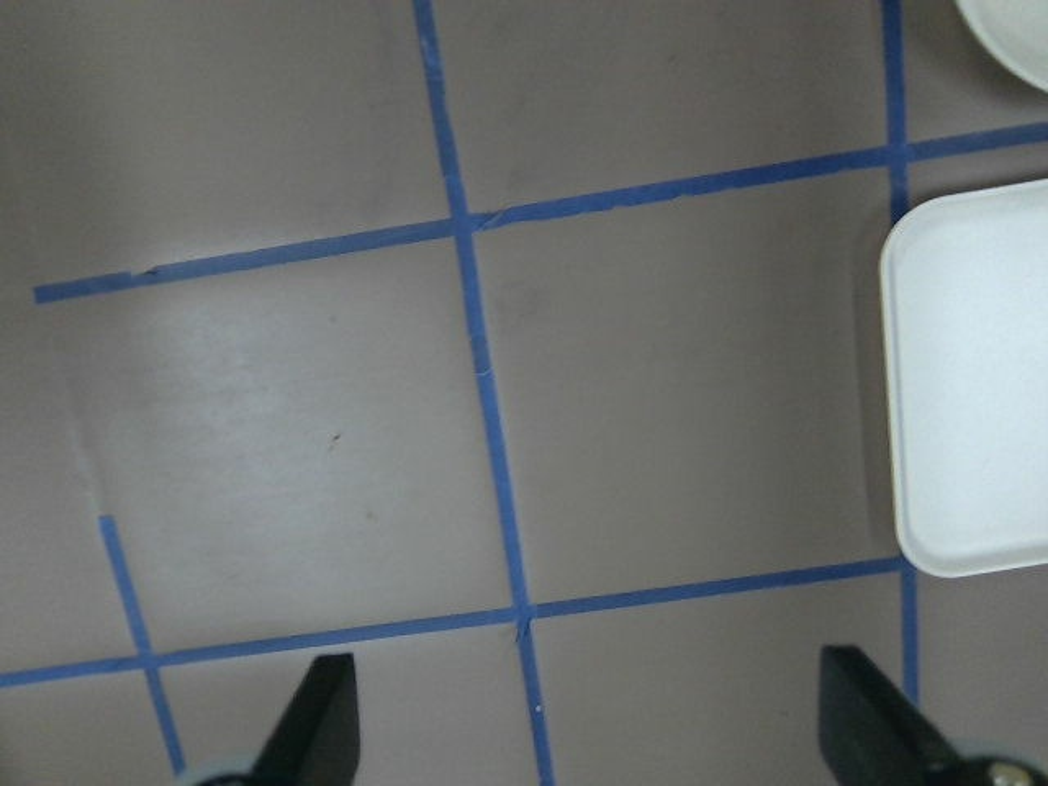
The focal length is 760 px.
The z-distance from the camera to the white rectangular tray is 42.3 cm.
